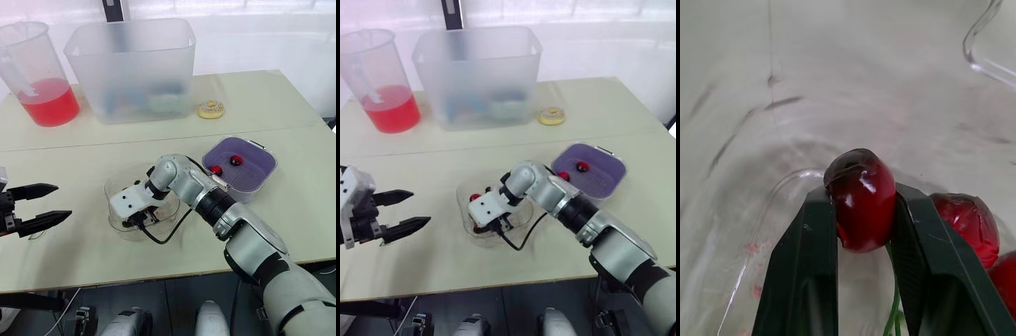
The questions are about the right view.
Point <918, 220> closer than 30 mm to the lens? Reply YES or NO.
NO
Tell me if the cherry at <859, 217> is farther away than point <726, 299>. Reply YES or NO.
NO
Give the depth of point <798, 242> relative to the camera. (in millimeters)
~65 mm
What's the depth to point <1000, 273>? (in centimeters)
~9.3 cm
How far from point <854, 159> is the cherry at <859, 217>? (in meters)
~0.018 m
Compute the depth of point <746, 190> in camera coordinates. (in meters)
~0.121 m
